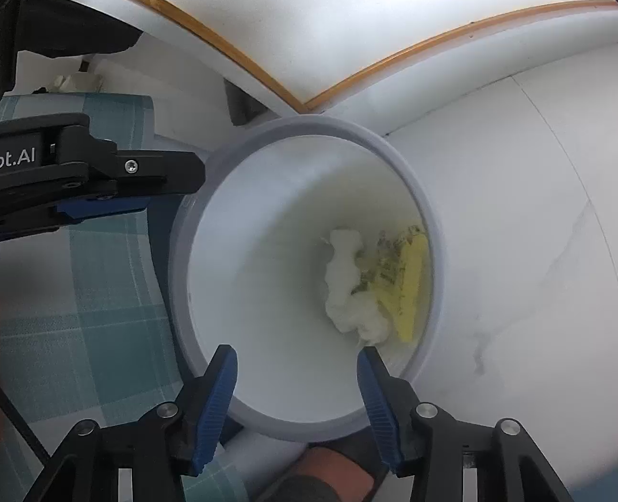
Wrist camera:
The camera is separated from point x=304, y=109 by 0.263m.
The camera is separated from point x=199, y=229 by 0.210m.
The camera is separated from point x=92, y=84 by 1.036m.
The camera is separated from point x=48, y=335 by 0.136m.
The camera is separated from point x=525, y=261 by 0.253m.
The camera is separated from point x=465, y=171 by 0.292m.
